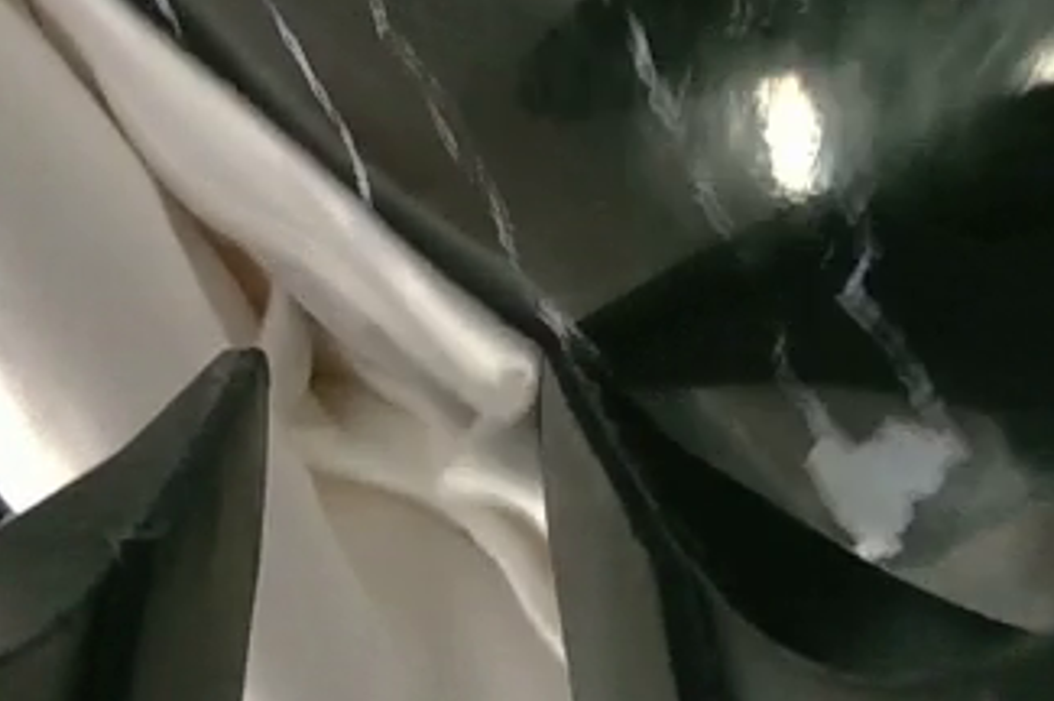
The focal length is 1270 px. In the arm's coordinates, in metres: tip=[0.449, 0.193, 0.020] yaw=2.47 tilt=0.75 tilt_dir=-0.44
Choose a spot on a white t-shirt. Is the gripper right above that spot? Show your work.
White t-shirt: pixel (374, 358)
Where the gripper would land: (450, 326)
Offset right in the image ≈ -0.010 m
Offset up in the image ≈ -0.017 m
Image right, in the arm's axes = (cos(yaw), sin(yaw)) = (cos(2.47), sin(2.47)) = (-0.783, 0.622)
Image up, in the arm's axes = (-sin(yaw), cos(yaw)) = (-0.622, -0.783)
Move = offset right * image right + offset up * image up = -0.010 * (-0.783, 0.622) + (-0.017) * (-0.622, -0.783) = (0.018, 0.007) m
Goal = tip + move = (0.449, 0.193) + (0.018, 0.007) = (0.467, 0.200) m
Length of the move = sqrt(0.018^2 + 0.007^2) = 0.019 m
Lined up (within 0.02 m)? 0.019 < 0.02, so yes
